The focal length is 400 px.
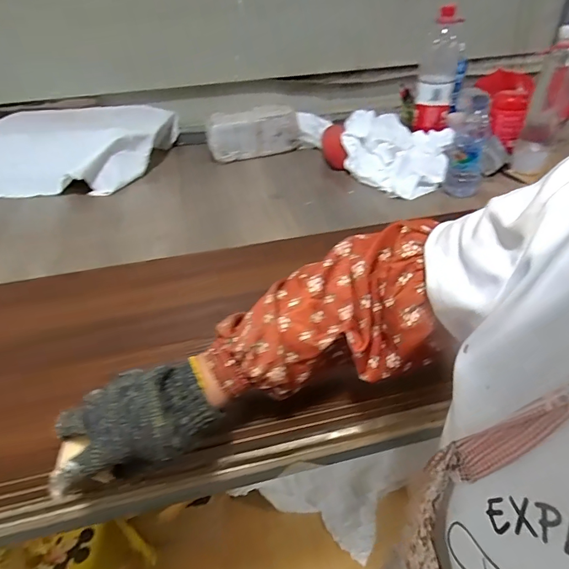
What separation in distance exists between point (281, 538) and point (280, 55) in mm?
1437

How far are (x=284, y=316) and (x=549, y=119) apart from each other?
0.841 meters

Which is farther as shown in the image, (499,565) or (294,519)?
(294,519)

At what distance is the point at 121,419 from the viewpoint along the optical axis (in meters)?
0.331

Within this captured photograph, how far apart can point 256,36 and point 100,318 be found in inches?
39.71

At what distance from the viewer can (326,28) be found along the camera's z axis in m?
1.306

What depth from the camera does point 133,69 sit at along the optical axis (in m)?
1.159

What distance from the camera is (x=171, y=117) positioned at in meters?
1.100

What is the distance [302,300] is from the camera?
1.167ft

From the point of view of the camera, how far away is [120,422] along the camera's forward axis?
1.082 feet

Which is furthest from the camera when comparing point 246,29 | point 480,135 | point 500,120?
point 246,29

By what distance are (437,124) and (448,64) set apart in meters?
0.132

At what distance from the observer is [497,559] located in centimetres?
18.7

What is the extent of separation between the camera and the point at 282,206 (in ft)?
2.787

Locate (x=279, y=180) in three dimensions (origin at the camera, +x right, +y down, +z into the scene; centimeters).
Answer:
(-1.4, -28.4, 109.2)

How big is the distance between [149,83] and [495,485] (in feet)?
4.463

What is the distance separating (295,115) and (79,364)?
2.763ft

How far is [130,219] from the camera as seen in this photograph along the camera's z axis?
81.2 centimetres

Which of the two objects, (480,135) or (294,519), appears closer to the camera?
(480,135)

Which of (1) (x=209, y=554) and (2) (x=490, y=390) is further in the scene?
(1) (x=209, y=554)

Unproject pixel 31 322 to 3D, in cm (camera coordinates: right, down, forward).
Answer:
(-33.9, 5.1, 53.9)

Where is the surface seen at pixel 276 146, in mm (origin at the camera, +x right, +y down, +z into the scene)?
(-21, -367, 1072)

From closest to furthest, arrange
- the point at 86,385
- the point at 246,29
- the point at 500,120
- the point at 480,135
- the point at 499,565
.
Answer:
1. the point at 499,565
2. the point at 86,385
3. the point at 480,135
4. the point at 500,120
5. the point at 246,29
